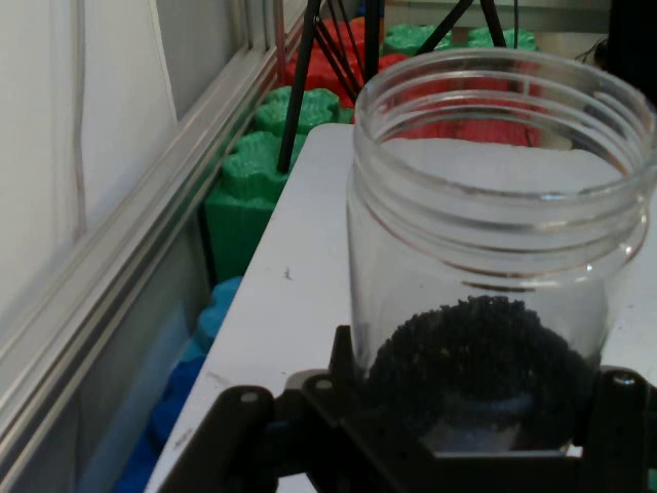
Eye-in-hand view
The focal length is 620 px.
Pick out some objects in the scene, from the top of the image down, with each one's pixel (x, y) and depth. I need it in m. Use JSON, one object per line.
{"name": "black tripod", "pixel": [314, 29], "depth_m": 0.750}
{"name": "red plastic block", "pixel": [357, 29], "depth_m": 1.222}
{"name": "green plastic block", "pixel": [480, 37], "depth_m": 1.179}
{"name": "green plastic block", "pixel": [404, 39], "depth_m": 1.159}
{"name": "red plastic block", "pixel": [320, 74], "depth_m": 1.041}
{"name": "green plastic block", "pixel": [318, 107], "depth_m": 0.954}
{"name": "green plastic block", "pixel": [345, 114], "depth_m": 0.975}
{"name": "green plastic block", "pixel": [240, 206], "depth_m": 0.820}
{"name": "blue plastic block", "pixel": [223, 294], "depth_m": 0.849}
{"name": "blue plastic block", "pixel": [209, 320], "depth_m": 0.815}
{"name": "blue plastic block", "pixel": [192, 351], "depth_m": 0.824}
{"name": "blue plastic block", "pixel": [163, 418], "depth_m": 0.690}
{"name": "blue plastic block", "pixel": [138, 470], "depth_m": 0.661}

